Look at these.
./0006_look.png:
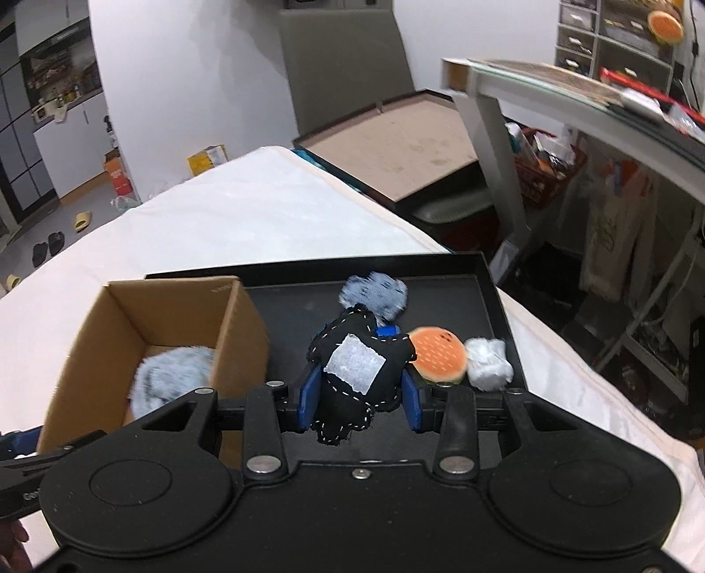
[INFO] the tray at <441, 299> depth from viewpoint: 340 millimetres.
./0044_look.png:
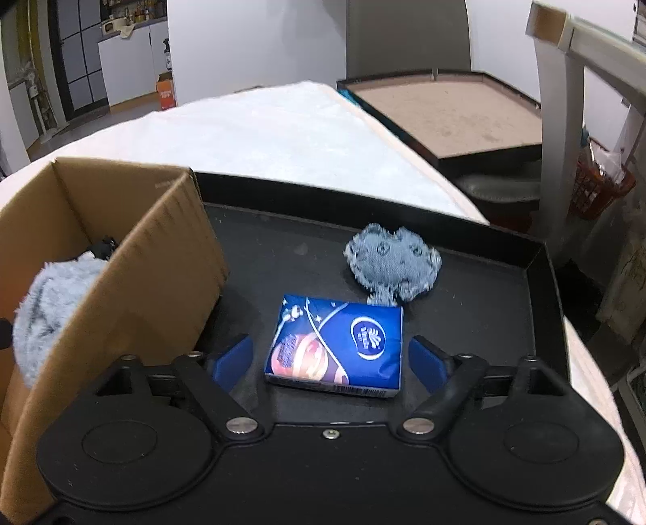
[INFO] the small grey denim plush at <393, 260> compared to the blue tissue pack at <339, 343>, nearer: The blue tissue pack.
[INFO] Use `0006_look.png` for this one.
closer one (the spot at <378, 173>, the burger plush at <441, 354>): The burger plush at <441, 354>.
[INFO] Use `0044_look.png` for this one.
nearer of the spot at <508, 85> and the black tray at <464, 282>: The black tray at <464, 282>.
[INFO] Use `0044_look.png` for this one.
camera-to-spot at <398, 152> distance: 336 millimetres.
